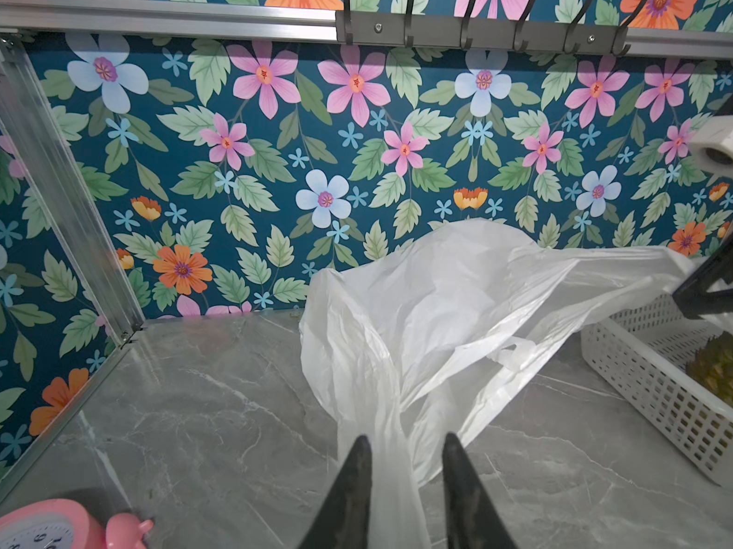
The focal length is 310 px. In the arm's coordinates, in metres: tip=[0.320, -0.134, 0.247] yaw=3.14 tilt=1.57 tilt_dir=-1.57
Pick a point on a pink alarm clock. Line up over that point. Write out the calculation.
Pink alarm clock: pixel (52, 524)
Where the gripper would land: below the picture
Offset right in the picture ~ -0.278 m
Offset up in the picture ~ 0.074 m
Picture right, in the arm's axes = (cos(yaw), sin(yaw)) = (cos(3.14), sin(3.14)) = (-1.000, 0.002)
Picture up, in the arm's axes = (-sin(yaw), cos(yaw)) = (-0.002, -1.000)
Move = offset right * picture right + offset up * picture up = -0.278 * (-1.000, 0.002) + 0.074 * (-0.002, -1.000) = (0.278, -0.075) m
New position = tip + move = (0.320, -0.134) + (0.278, -0.075) = (0.598, -0.209) m
Length of the move = sqrt(0.278**2 + (-0.075)**2) = 0.288 m
Already lined up (within 0.02 m)? 0.288 >= 0.02, so no
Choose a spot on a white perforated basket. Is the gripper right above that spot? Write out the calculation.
White perforated basket: pixel (640, 347)
Where the gripper would land: below the picture
Offset right in the picture ~ 0.255 m
Offset up in the picture ~ 0.204 m
Picture right, in the arm's axes = (cos(yaw), sin(yaw)) = (cos(3.14), sin(3.14)) = (-1.000, 0.002)
Picture up, in the arm's axes = (-sin(yaw), cos(yaw)) = (-0.002, -1.000)
Move = offset right * picture right + offset up * picture up = 0.255 * (-1.000, 0.002) + 0.204 * (-0.002, -1.000) = (-0.255, -0.203) m
New position = tip + move = (0.320, -0.134) + (-0.255, -0.203) = (0.065, -0.337) m
Length of the move = sqrt((-0.255)**2 + (-0.203)**2) = 0.326 m
Lined up (within 0.02 m)? 0.326 >= 0.02, so no
